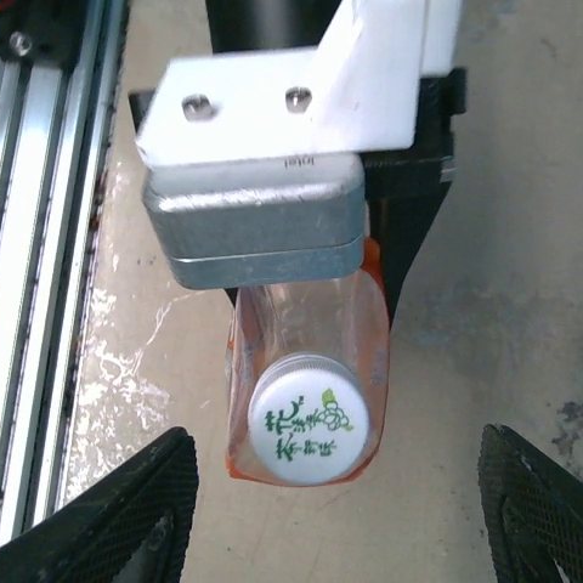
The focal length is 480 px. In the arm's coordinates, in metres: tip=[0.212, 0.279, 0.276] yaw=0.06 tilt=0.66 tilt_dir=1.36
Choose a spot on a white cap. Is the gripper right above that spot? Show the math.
White cap: at (309, 420)
Spot straight below the gripper: (324, 437)
Offset right in the picture: about -0.004 m
Offset up in the picture: about 0.004 m
Picture right, in the arm's axes = (cos(yaw), sin(yaw)) = (cos(0.06), sin(0.06)) = (0.998, 0.060)
Picture up, in the arm's axes = (-sin(yaw), cos(yaw)) = (-0.060, 0.998)
Move = offset right * picture right + offset up * picture up = -0.004 * (0.998, 0.060) + 0.004 * (-0.060, 0.998) = (-0.004, 0.004) m
Target = tip + move = (0.212, 0.279) + (-0.004, 0.004) = (0.208, 0.283) m
Length of the move = sqrt((-0.004)^2 + 0.004^2) = 0.006 m
Lined up (within 0.02 m)? 0.006 < 0.02, so yes
